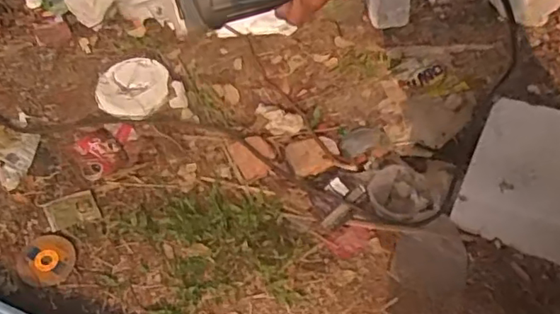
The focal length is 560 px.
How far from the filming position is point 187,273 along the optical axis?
0.750 meters

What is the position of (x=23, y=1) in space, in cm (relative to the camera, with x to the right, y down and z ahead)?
(-52.5, -32.0, 110.9)

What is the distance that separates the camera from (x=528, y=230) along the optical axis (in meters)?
0.787

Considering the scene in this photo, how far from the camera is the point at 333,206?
0.858 m

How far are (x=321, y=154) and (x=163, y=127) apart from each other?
26.8cm

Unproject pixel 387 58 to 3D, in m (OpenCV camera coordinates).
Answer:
(0.195, -0.180, 1.045)

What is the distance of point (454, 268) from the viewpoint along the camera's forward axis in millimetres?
809

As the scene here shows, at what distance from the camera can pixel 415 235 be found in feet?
2.736

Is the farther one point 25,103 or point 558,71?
point 558,71

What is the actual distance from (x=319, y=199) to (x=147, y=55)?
425 mm

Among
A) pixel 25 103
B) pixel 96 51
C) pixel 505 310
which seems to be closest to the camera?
pixel 505 310

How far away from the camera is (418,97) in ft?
3.265

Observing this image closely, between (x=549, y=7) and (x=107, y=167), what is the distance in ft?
2.835

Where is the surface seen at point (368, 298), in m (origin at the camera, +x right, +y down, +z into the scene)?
(0.120, 0.194, 0.769)

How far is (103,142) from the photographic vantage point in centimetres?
90.1

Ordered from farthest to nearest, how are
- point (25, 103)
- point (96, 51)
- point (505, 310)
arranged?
1. point (96, 51)
2. point (25, 103)
3. point (505, 310)

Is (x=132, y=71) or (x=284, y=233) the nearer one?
(x=284, y=233)

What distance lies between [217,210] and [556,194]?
1.520ft

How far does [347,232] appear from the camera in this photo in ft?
2.771

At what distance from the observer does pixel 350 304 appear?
0.758m

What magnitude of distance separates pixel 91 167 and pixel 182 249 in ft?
0.730

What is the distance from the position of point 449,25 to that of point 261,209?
0.548 m

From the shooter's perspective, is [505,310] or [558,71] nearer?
[505,310]
